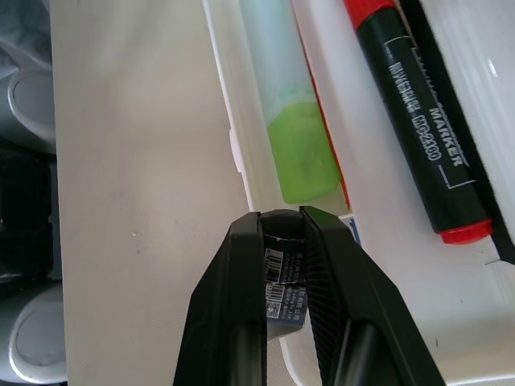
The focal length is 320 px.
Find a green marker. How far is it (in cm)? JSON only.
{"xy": [290, 137], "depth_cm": 14.2}
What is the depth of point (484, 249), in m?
0.126
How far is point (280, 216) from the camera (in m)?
0.095
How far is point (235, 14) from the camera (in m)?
0.165
